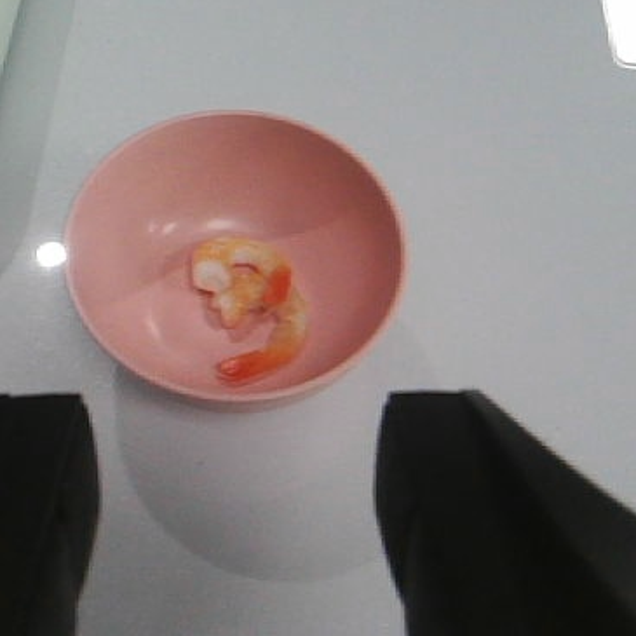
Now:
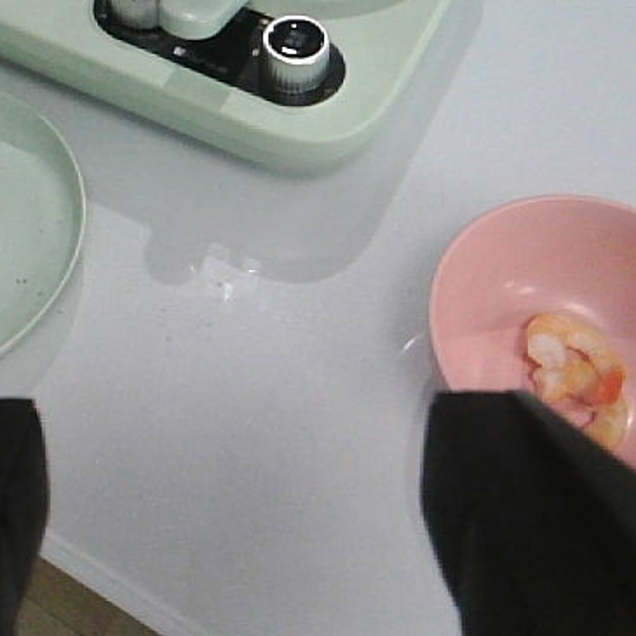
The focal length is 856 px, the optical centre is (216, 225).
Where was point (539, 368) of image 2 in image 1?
[213, 295]
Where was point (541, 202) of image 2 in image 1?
[152, 135]
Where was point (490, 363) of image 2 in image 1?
[170, 311]
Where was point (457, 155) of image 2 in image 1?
[87, 118]
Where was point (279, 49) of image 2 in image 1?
out of view
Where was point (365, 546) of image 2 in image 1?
hidden
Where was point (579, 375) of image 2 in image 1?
[251, 287]
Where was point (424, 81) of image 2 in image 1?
[35, 55]
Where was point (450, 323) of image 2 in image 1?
[107, 285]
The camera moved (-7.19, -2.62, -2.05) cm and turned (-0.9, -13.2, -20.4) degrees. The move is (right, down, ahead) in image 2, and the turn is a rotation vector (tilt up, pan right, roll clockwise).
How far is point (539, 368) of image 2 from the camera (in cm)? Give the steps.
Match in image 1: (213, 295)
Lens distortion: small
Corrected for the turn = (213, 295) rotated by (0.9, 13.2, 20.4) degrees = (386, 313)
Disparity in x = 386 - 539 = -153 px
Pixels from centre = 386 - 216 = 170 px
Depth = (focal length · move right - pixels from centre · move ahead) / disparity = (856 · (-7.19) - 170 · (-2.05)) / (-153) = (-6154.64 - (-348.5)) / (-153) = -5806.14 / (-153) = 37.9 cm
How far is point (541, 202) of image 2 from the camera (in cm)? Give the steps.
Match in image 1: (152, 135)
Lens distortion: small
Corrected for the turn = (152, 135) rotated by (0.9, 13.2, 20.4) degrees = (385, 139)
Disparity in x = 385 - 541 = -156 px
Pixels from centre = 385 - 216 = 169 px
Depth = (focal length · move right - pixels from centre · move ahead) / disparity = (856 · (-7.19) - 169 · (-2.05)) / (-156) = (-6154.64 - (-346.45)) / (-156) = -5808.19 / (-156) = 37.2 cm
